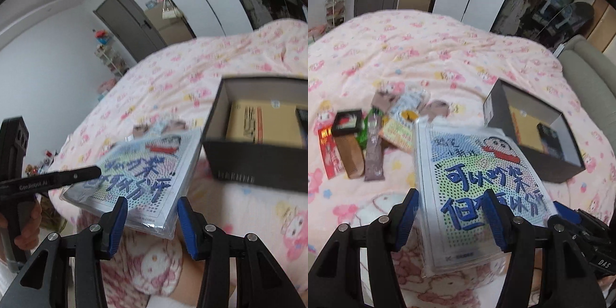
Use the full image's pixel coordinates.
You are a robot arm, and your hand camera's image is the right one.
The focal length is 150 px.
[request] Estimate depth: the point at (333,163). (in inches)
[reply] 8.2 in.
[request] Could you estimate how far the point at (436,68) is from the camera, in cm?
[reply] 43.7 cm.
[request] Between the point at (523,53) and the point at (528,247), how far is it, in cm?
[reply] 112.7 cm.
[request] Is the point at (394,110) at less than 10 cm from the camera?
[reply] No.
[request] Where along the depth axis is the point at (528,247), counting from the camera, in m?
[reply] 0.058 m.
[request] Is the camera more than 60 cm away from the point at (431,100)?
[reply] No.
